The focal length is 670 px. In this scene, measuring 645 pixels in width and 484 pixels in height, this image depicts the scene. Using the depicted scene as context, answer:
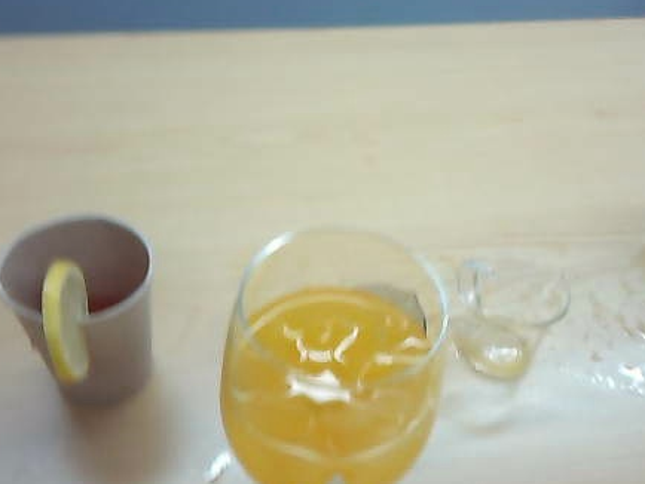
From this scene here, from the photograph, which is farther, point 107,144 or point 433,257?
point 107,144

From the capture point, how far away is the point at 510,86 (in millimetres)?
688

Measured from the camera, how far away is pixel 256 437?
0.220 meters

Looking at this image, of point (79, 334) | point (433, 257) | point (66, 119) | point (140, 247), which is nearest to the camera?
point (79, 334)

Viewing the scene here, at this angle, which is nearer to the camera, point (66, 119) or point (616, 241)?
point (616, 241)

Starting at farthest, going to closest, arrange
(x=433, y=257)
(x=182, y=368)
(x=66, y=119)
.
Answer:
(x=66, y=119) > (x=433, y=257) > (x=182, y=368)

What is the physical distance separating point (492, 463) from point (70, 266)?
25.3cm

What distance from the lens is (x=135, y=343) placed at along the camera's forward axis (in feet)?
1.199

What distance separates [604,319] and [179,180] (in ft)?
1.111

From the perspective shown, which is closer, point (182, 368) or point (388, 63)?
point (182, 368)

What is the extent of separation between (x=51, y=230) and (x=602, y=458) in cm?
33.9

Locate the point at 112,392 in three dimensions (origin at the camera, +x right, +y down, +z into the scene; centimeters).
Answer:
(-11.7, 8.5, 38.5)

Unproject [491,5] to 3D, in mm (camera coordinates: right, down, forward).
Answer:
(497, -697, 1992)

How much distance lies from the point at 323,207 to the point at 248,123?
123 mm

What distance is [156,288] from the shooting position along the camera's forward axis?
18.16 inches

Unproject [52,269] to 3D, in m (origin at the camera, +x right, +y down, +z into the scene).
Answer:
(-0.122, 0.013, 0.316)

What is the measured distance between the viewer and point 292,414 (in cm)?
21.7

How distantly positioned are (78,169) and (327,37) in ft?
1.031

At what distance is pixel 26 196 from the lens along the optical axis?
1.696 ft

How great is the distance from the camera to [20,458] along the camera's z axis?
37.0cm

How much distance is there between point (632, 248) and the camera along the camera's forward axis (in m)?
0.524

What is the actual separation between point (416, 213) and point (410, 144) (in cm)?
9.1

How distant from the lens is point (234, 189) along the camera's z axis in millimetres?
541
